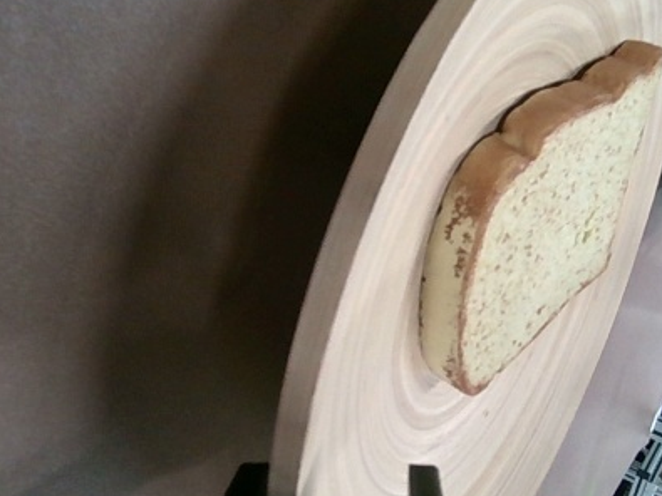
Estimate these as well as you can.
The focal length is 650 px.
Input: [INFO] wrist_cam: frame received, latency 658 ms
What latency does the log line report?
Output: 658 ms
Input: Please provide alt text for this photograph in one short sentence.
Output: A slice of bread with a brown crust rests on a round wooden plate.
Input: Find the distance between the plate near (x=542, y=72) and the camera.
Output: 0.226 m
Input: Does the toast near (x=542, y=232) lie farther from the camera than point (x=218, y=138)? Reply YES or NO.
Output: YES
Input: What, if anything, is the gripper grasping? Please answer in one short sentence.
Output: The gripper does not appear to be grasping anything, as its two dark fingertips are spread apart.
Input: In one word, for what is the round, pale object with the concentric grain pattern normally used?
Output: Serving
